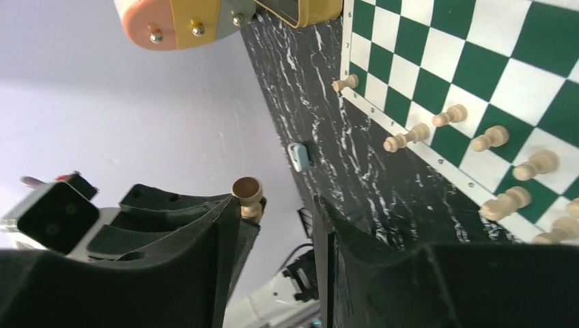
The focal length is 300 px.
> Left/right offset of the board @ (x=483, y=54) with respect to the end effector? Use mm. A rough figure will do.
Looks like 155 mm to the right.
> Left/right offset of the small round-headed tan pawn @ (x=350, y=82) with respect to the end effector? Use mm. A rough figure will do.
Looks like 88 mm to the right.
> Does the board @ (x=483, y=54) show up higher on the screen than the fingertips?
Yes.
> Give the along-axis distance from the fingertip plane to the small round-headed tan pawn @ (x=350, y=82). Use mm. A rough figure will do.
241 mm.
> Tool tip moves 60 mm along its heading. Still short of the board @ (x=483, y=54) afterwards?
Yes
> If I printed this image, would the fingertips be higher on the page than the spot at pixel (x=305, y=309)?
Yes.
